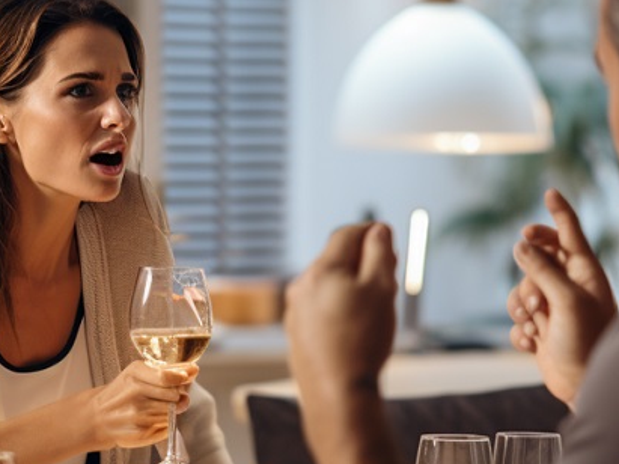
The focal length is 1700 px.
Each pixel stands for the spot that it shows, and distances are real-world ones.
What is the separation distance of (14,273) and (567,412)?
1.09 meters

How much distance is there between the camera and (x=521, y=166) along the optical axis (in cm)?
671

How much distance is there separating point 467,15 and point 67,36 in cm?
213

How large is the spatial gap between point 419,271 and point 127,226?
2496 mm

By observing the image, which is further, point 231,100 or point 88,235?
point 231,100

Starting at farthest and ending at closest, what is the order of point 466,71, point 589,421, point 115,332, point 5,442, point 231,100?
point 231,100
point 466,71
point 115,332
point 5,442
point 589,421

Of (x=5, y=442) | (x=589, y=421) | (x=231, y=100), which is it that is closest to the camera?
(x=589, y=421)

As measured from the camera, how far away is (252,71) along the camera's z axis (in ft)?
23.0

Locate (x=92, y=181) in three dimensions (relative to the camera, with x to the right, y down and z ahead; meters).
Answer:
(-0.30, -0.07, 2.32)

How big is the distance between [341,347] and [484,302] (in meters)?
5.93

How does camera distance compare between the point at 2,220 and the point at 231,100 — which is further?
the point at 231,100

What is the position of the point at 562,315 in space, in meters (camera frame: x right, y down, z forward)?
(0.23, 0.08, 1.57)

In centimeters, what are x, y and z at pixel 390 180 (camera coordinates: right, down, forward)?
(33, -21, 702)

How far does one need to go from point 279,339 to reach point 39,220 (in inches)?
102

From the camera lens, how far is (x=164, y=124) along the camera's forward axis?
6772 millimetres

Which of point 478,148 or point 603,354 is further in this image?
point 478,148

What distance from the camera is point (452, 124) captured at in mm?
4185

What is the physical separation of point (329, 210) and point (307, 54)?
643 mm

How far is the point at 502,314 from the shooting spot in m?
6.92

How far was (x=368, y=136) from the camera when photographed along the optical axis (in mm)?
4278

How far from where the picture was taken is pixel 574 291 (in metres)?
1.57

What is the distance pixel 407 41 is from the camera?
4277mm

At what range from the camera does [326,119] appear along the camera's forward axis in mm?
7023
